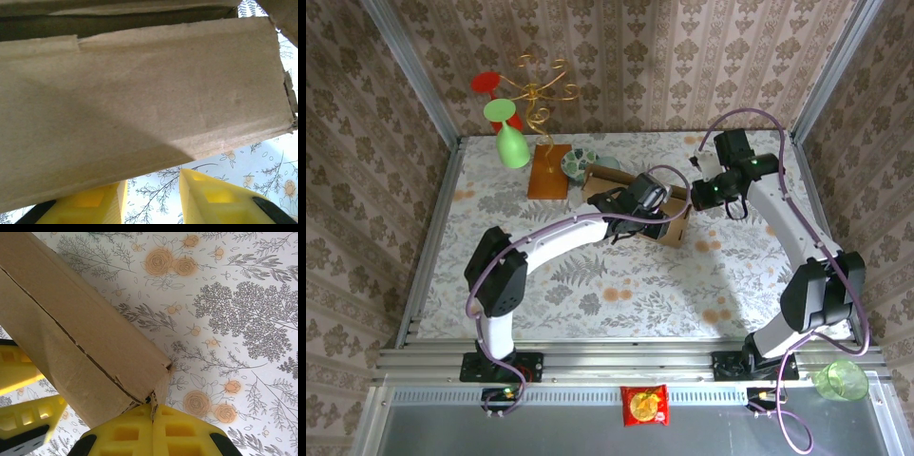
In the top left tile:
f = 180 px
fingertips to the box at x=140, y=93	0.053 meters
